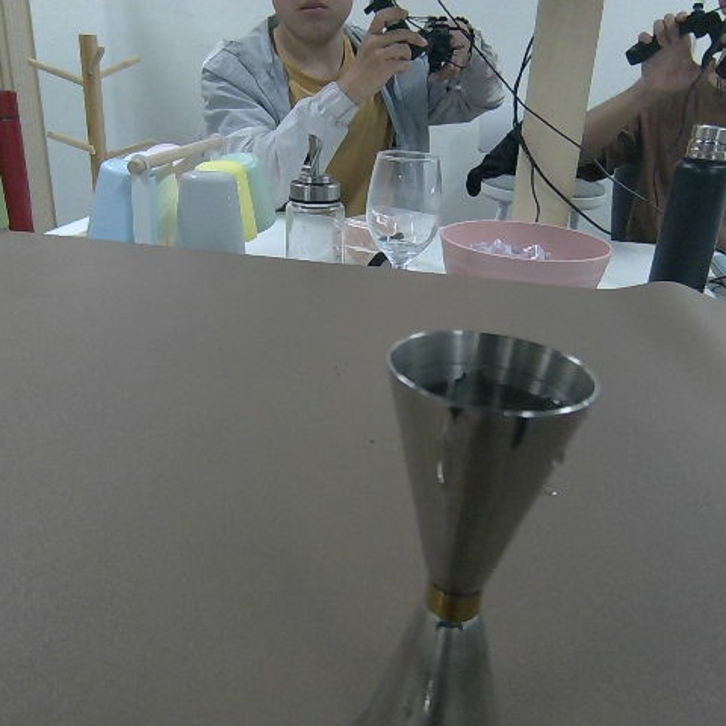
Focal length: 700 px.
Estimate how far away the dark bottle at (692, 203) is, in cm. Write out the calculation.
Real size ≈ 6.6 cm
Opposite edges: (669, 198), (723, 211)
Apparent size = √((723 - 669)² + (211 - 198)²) = 56 px
Depth = focal length · real size / apparent size = 700 · 6.6 / 56 = 82.5 cm
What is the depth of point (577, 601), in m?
0.258
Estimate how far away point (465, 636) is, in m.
0.180
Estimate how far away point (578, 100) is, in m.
1.109
